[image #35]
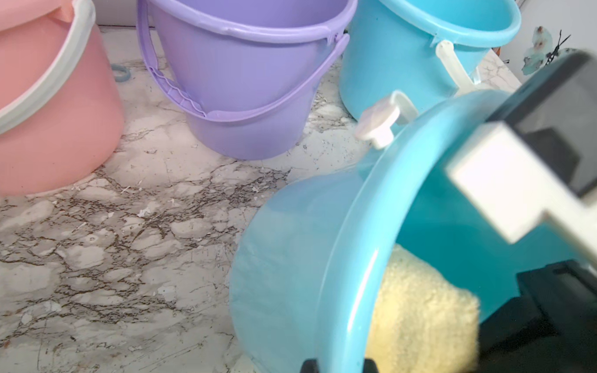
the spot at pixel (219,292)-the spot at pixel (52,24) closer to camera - The spot at pixel (52,24).
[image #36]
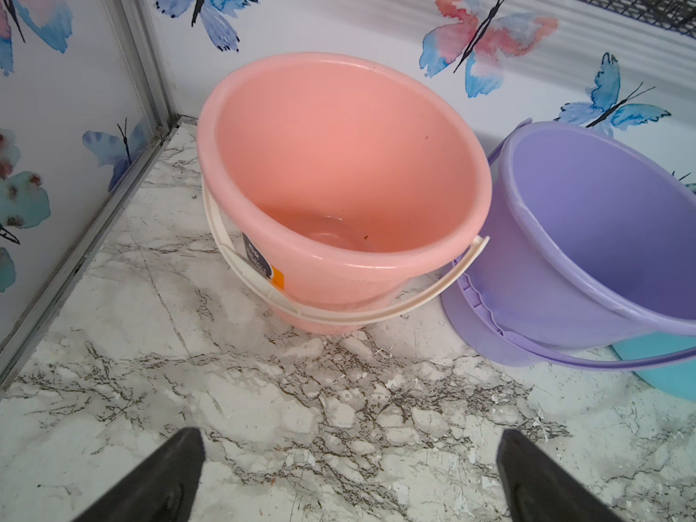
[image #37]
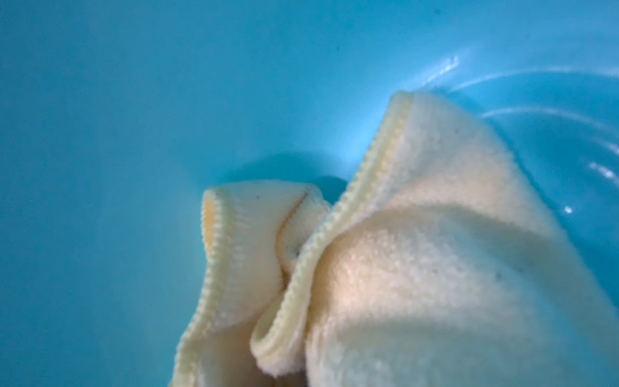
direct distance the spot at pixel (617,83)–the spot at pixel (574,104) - 1.0 centimeters.
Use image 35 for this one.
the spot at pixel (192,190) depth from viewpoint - 34.9 centimeters.
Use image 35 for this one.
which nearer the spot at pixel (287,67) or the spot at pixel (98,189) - The spot at pixel (287,67).
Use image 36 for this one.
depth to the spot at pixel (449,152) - 25.7 centimeters.
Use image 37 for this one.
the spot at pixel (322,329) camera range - 6.9 centimeters.
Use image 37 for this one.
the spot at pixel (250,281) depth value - 9.1 centimeters.
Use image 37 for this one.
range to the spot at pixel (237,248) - 9.2 centimeters.
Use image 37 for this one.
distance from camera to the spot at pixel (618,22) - 6.2 centimeters.
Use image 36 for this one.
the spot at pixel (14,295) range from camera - 31.5 centimeters.
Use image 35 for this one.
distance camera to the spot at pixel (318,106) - 46.1 centimeters.
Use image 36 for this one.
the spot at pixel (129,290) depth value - 31.2 centimeters.
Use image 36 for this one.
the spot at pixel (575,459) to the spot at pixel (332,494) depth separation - 5.5 centimeters.
